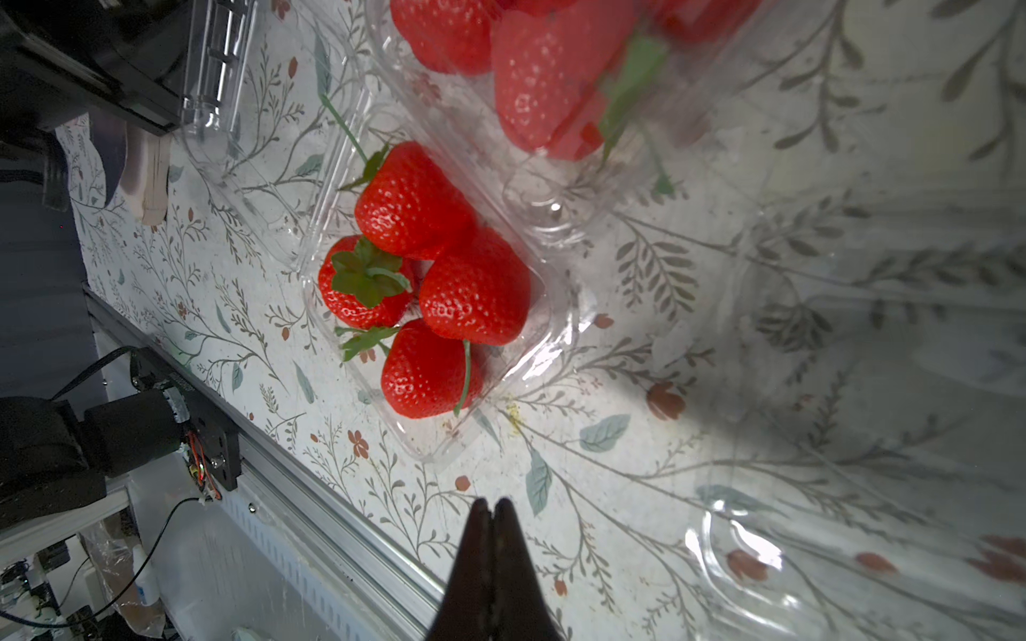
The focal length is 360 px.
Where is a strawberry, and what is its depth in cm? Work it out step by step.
Location: (475, 292)
Endpoints: (432, 329), (524, 265)
Apparent size = √((524 - 432)² + (329 - 265)²) = 112 px
True size ≈ 4.0 cm
Depth = focal length × true size / apparent size = 360 × 4.0 / 112 = 12.9 cm
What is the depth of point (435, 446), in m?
0.188
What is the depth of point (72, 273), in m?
0.485
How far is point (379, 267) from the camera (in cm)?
14.5
